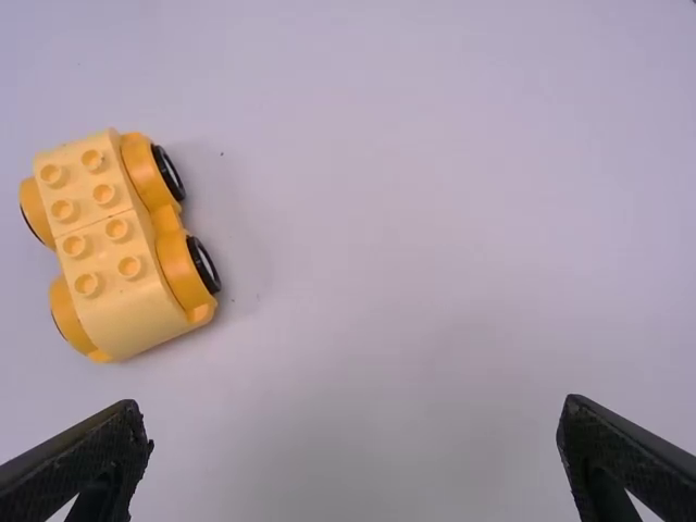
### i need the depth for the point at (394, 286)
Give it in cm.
19.8

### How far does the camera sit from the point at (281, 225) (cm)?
20.3

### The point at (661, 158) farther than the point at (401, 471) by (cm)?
4.6

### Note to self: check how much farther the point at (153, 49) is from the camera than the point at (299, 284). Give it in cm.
3.0

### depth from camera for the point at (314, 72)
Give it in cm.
22.7

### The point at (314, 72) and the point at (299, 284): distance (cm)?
11.6

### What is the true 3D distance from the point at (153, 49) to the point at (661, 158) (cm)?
27.6

